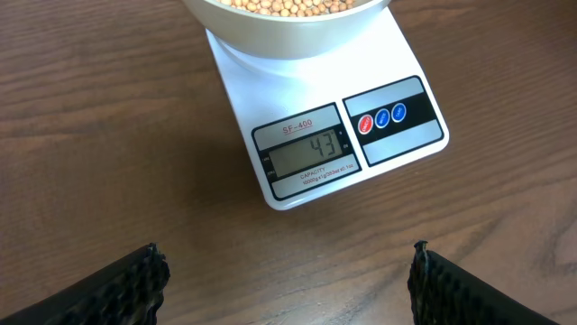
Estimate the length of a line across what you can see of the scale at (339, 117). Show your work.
True size ≈ 14.9 cm
Opposite edges: (239, 123), (415, 59)
Size in pixels = √((415 - 239)² + (123 - 59)²) = 187 px
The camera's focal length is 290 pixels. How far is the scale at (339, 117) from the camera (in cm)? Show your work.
Depth = focal length · true size / size in pixels = 290 · 14.9 / 187 = 23.1 cm
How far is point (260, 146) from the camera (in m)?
0.212
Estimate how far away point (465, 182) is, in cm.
23.4
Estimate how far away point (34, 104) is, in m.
0.230
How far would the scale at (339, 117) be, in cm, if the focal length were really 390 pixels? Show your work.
Depth = focal length · true size / size in pixels = 390 · 14.9 / 187 = 31.1 cm
